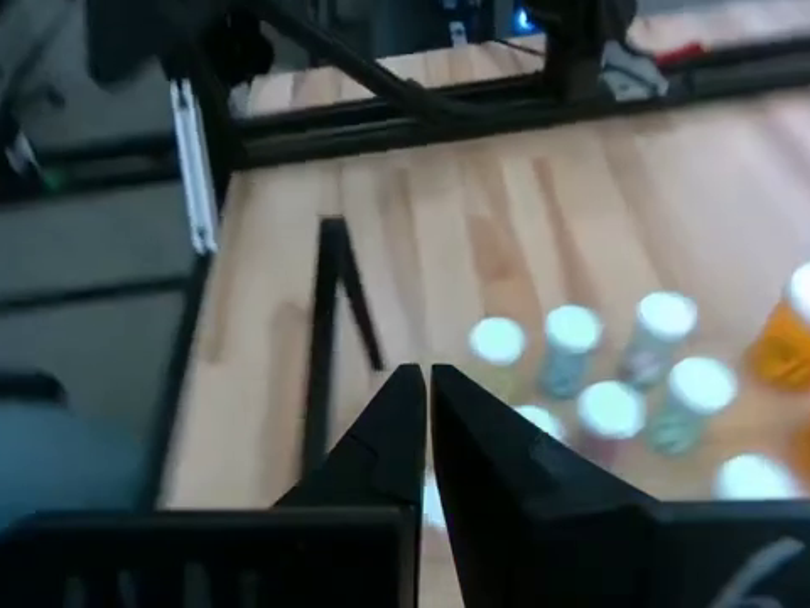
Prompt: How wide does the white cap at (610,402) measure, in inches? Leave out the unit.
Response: 1.1

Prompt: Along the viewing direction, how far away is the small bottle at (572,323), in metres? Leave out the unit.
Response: 0.282

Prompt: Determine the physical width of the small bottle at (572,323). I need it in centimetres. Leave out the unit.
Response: 2.2

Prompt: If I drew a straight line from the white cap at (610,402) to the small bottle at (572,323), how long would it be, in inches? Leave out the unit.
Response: 1.8

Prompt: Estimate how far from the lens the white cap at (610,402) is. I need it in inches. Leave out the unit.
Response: 10.0

